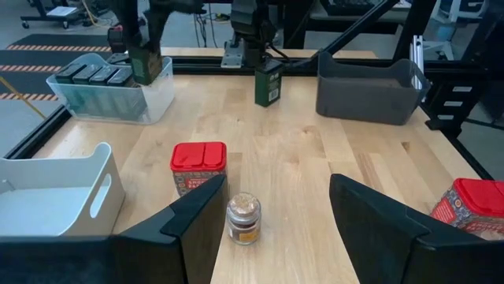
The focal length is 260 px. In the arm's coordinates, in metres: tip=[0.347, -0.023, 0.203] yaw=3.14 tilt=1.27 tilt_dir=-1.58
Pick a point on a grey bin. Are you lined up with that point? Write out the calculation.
Grey bin: at (366, 94)
Where the gripper would land if it went straight down: below the picture
Error right in the picture ≈ 0.194 m
Error up in the picture ≈ 0.347 m
Picture right, in the arm's axes = (cos(yaw), sin(yaw)) = (cos(3.14), sin(3.14)) = (-1.000, 0.002)
Picture up, in the arm's axes = (-sin(yaw), cos(yaw)) = (-0.002, -1.000)
Move = error right · picture right + error up · picture up = 0.194 · (-1.000, 0.002) + 0.347 · (-0.002, -1.000) = (-0.195, -0.347) m
Target = tip + move = (0.347, -0.023) + (-0.195, -0.347) = (0.152, -0.370) m
Length of the move = √((-0.195)² + (-0.347)²) = 0.398 m
Lined up (within 0.02 m)? 0.398 ≥ 0.02, so no
